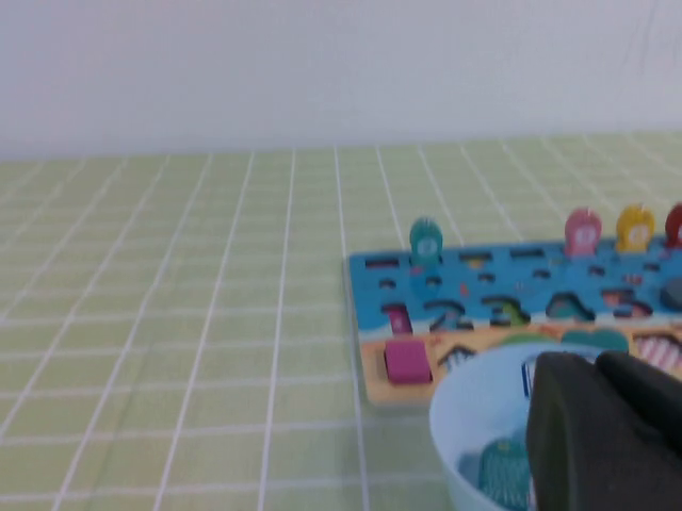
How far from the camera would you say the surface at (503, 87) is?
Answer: 75.6 centimeters
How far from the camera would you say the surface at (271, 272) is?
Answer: 49.6 centimeters
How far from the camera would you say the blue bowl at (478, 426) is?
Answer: 31.6 centimeters
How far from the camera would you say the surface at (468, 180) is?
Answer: 65.6 centimeters
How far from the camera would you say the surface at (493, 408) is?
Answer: 31.9 centimeters
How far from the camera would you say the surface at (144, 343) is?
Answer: 41.7 centimeters
